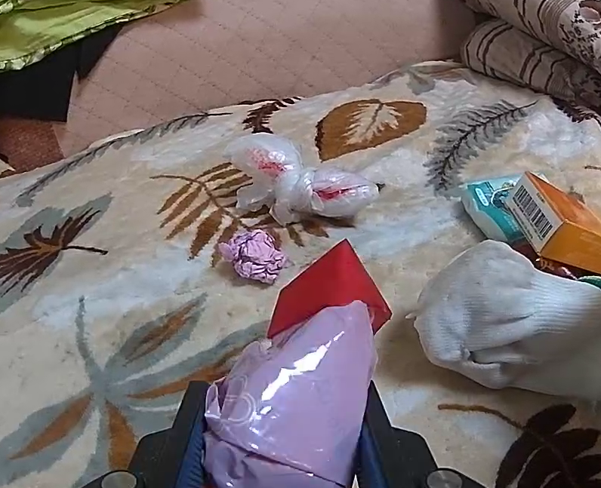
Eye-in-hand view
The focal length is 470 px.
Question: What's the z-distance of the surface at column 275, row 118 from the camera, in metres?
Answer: 0.472

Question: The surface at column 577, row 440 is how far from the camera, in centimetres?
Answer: 16.1

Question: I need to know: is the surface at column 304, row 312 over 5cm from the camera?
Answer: Yes.

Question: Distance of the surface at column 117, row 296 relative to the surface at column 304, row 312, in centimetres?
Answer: 16.8

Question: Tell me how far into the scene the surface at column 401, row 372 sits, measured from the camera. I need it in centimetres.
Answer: 20.5

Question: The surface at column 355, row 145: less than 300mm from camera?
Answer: No.

